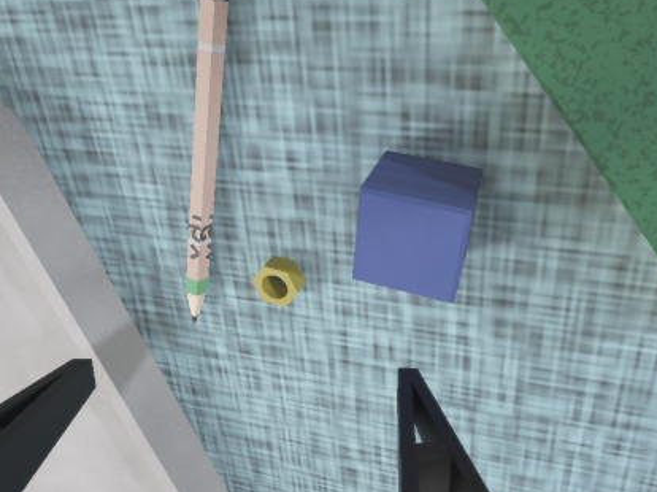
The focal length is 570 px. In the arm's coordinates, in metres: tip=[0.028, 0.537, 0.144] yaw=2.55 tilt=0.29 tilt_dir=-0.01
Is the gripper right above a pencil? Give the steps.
Pencil: pixel (207, 113)
Going straight down, the gripper lands at: (329, 249)
Error right in the picture ≈ -0.031 m
Error up in the picture ≈ 0.041 m
Picture right, in the arm's axes = (cos(yaw), sin(yaw)) = (cos(2.55), sin(2.55)) = (-0.830, 0.558)
Picture up, in the arm's axes = (-sin(yaw), cos(yaw)) = (-0.558, -0.830)
Move = error right * picture right + error up * picture up = -0.031 * (-0.830, 0.558) + 0.041 * (-0.558, -0.830) = (0.003, -0.051) m
New position = tip + move = (0.028, 0.537) + (0.003, -0.051) = (0.031, 0.486) m
Length of the move = sqrt(0.003^2 + (-0.051)^2) = 0.051 m
Lined up (within 0.02 m)? 0.051 >= 0.02, so no
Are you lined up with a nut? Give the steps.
Nut: pixel (276, 289)
Going straight down, the gripper lands at: (329, 249)
Error right in the picture ≈ -0.017 m
Error up in the picture ≈ -0.016 m
Picture right, in the arm's axes = (cos(yaw), sin(yaw)) = (cos(2.55), sin(2.55)) = (-0.830, 0.558)
Picture up, in the arm's axes = (-sin(yaw), cos(yaw)) = (-0.558, -0.830)
Move = error right * picture right + error up * picture up = -0.017 * (-0.830, 0.558) + (-0.016) * (-0.558, -0.830) = (0.023, 0.004) m
New position = tip + move = (0.028, 0.537) + (0.023, 0.004) = (0.051, 0.541) m
Length of the move = sqrt(0.023^2 + 0.004^2) = 0.023 m
Lined up (within 0.02 m)? 0.023 >= 0.02, so no
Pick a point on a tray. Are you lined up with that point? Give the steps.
Tray: pixel (37, 340)
Going straight down, the gripper lands at: (329, 249)
Error right in the picture ≈ -0.121 m
Error up in the picture ≈ -0.061 m
Picture right, in the arm's axes = (cos(yaw), sin(yaw)) = (cos(2.55), sin(2.55)) = (-0.830, 0.558)
Picture up, in the arm's axes = (-sin(yaw), cos(yaw)) = (-0.558, -0.830)
Move = error right * picture right + error up * picture up = -0.121 * (-0.830, 0.558) + (-0.061) * (-0.558, -0.830) = (0.134, -0.017) m
New position = tip + move = (0.028, 0.537) + (0.134, -0.017) = (0.162, 0.520) m
Length of the move = sqrt(0.134^2 + (-0.017)^2) = 0.135 m
Lined up (within 0.02 m)? 0.135 >= 0.02, so no
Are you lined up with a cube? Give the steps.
Cube: pixel (414, 224)
Going straight down, the gripper lands at: (329, 249)
Error right in the picture ≈ 0.029 m
Error up in the picture ≈ 0.027 m
Picture right, in the arm's axes = (cos(yaw), sin(yaw)) = (cos(2.55), sin(2.55)) = (-0.830, 0.558)
Picture up, in the arm's axes = (-sin(yaw), cos(yaw)) = (-0.558, -0.830)
Move = error right * picture right + error up * picture up = 0.029 * (-0.830, 0.558) + 0.027 * (-0.558, -0.830) = (-0.039, -0.006) m
New position = tip + move = (0.028, 0.537) + (-0.039, -0.006) = (-0.011, 0.531) m
Length of the move = sqrt((-0.039)^2 + (-0.006)^2) = 0.039 m
Lined up (within 0.02 m)? 0.039 >= 0.02, so no
